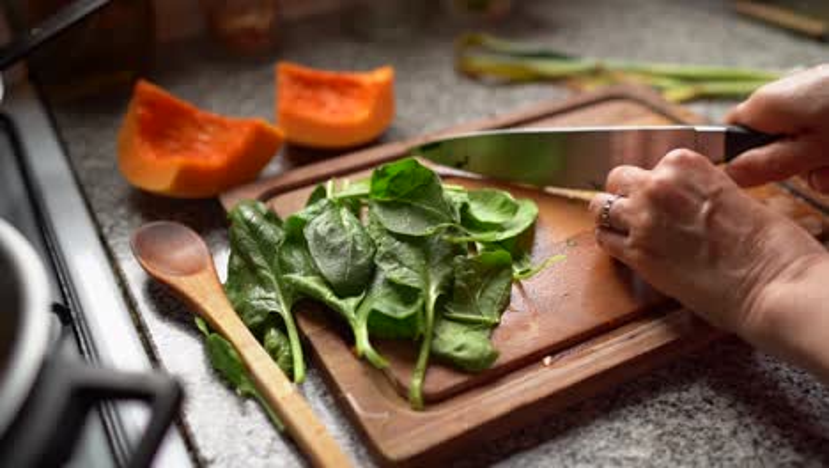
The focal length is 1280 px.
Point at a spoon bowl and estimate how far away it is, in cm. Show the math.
Location: (170, 249)
Edges: (133, 240), (211, 259)
Size in the image = sqrt((211 - 133)**2 + (259 - 240)**2) = 80 px
Real size ~ 5.0 cm
Distance from the camera = focal length * real size / size in the image = 1280 * 5.0 / 80 = 80.0 cm
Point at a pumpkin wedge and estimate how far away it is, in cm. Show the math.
Location: (190, 146)
Edges: (119, 135), (271, 156)
Size in the image = sqrt((271 - 119)**2 + (156 - 135)**2) = 153 px
Real size ~ 10.5 cm
Distance from the camera = focal length * real size / size in the image = 1280 * 10.5 / 153 = 87.8 cm
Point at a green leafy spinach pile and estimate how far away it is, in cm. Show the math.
Location: (379, 270)
Edges: (227, 291), (557, 259)
Size in the image = sqrt((557 - 227)**2 + (291 - 259)**2) = 332 px
Real size ~ 19.5 cm
Distance from the camera = focal length * real size / size in the image = 1280 * 19.5 / 332 = 75.2 cm
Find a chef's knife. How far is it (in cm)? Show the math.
Location: (583, 151)
Edges: (417, 155), (774, 137)
Size in the image = sqrt((774 - 417)**2 + (155 - 137)**2) = 357 px
Real size ~ 23.3 cm
Distance from the camera = focal length * real size / size in the image = 1280 * 23.3 / 357 = 83.5 cm
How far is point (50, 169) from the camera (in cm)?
90.1
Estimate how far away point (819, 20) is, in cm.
110.0
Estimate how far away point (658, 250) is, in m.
0.74
